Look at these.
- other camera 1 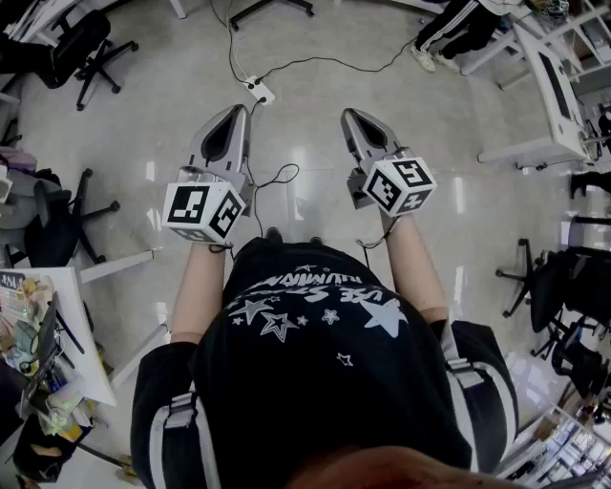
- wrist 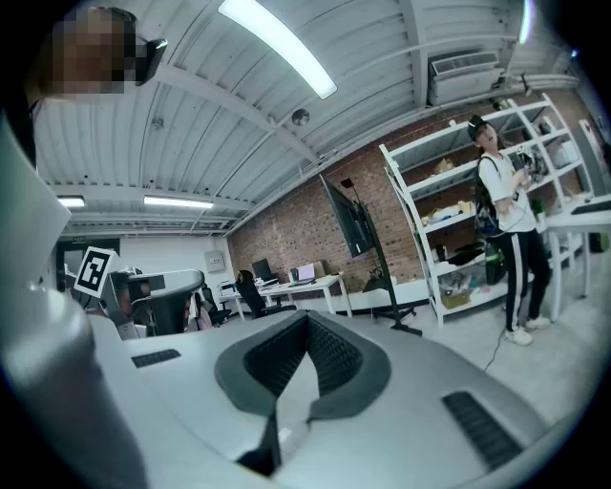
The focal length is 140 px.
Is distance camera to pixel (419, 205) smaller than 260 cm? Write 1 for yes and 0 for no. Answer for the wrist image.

1

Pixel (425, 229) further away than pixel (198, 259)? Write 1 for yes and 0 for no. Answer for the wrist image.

0

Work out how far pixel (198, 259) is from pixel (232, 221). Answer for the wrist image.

152 cm

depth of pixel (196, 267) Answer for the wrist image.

351 cm

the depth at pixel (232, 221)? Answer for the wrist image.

404 cm

